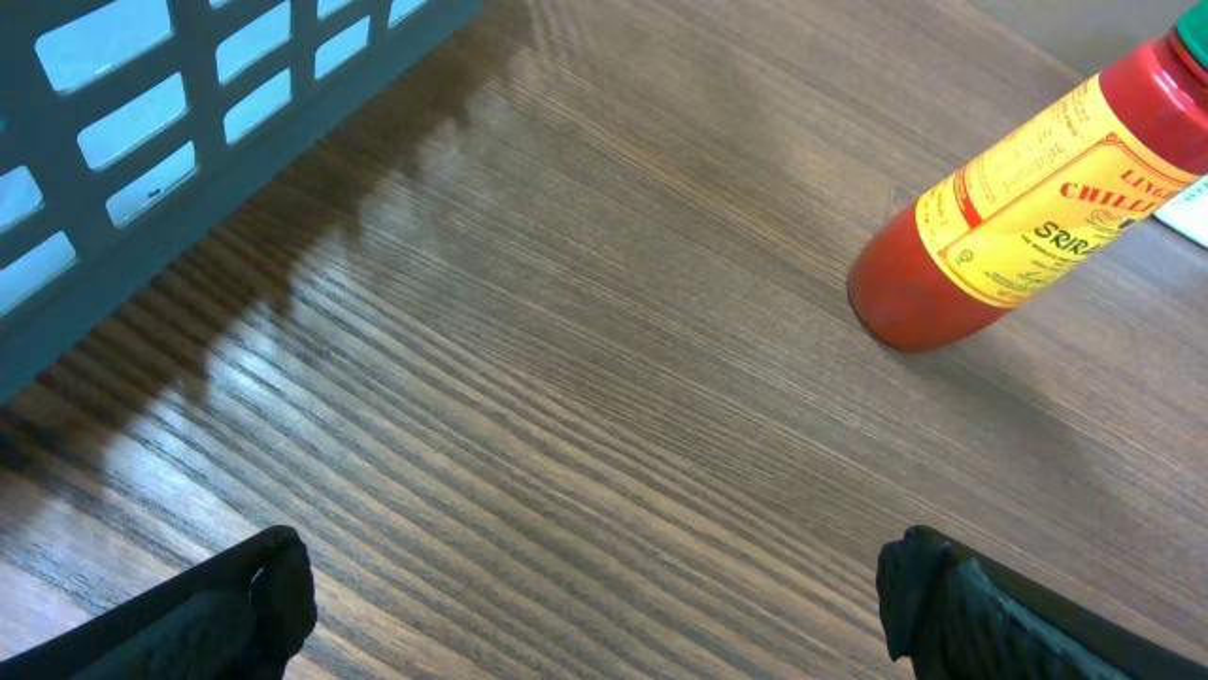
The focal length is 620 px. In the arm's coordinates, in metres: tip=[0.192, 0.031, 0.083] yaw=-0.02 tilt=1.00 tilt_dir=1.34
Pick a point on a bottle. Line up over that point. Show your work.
Bottle: pixel (1105, 157)
Spot straight below the gripper: (493, 613)
Gap right in the picture: about 0.161 m
Gap up in the picture: about 0.129 m
Picture right, in the arm's axes = (cos(yaw), sin(yaw)) = (cos(-0.02), sin(-0.02)) = (1.000, -0.020)
Picture up, in the arm's axes = (-sin(yaw), cos(yaw)) = (0.020, 1.000)
Move = gap right * picture right + gap up * picture up = 0.161 * (1.000, -0.020) + 0.129 * (0.020, 1.000) = (0.164, 0.126) m
Target = tip + move = (0.192, 0.031) + (0.164, 0.126) = (0.356, 0.157) m
Length of the move = sqrt(0.164^2 + 0.126^2) = 0.207 m
Lined up already (within 0.02 m)? 0.207 >= 0.02, so no
